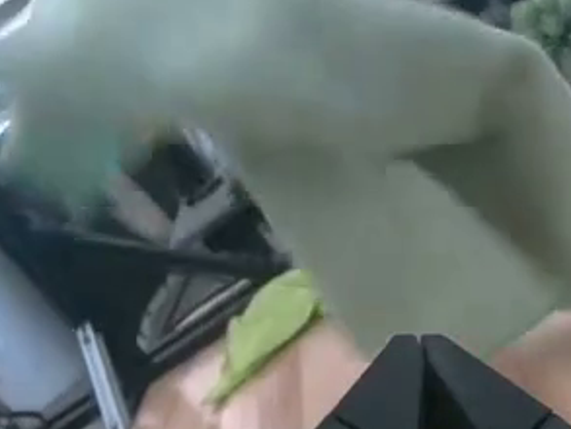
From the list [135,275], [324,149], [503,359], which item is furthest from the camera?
[135,275]

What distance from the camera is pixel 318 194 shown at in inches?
10.02

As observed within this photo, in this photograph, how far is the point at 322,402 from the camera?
0.472 m

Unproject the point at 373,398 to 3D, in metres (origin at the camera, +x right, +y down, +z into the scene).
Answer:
(0.011, 0.023, 0.076)

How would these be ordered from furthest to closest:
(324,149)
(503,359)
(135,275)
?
(135,275) → (503,359) → (324,149)

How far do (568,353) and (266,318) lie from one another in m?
0.372

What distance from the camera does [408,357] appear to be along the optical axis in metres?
0.090

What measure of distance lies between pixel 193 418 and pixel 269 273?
221 millimetres

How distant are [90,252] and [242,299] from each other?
7.08 inches

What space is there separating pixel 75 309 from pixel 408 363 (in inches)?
27.32

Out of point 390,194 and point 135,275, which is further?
point 135,275

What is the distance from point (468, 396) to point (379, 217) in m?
0.186

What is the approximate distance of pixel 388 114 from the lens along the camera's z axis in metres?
0.236

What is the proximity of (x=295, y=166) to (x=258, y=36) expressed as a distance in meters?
0.051

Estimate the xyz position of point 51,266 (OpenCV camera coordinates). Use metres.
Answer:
(-0.255, 0.058, 0.726)

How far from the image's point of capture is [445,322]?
0.913 ft

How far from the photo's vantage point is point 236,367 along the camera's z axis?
24.86 inches

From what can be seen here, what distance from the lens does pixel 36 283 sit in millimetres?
715

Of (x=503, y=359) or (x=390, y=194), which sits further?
(x=503, y=359)

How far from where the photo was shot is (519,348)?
0.374 meters

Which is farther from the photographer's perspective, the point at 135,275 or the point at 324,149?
the point at 135,275

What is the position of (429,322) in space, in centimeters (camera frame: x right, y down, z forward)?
(6.5, 4.9, 27.7)

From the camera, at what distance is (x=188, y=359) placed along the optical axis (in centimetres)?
74.5
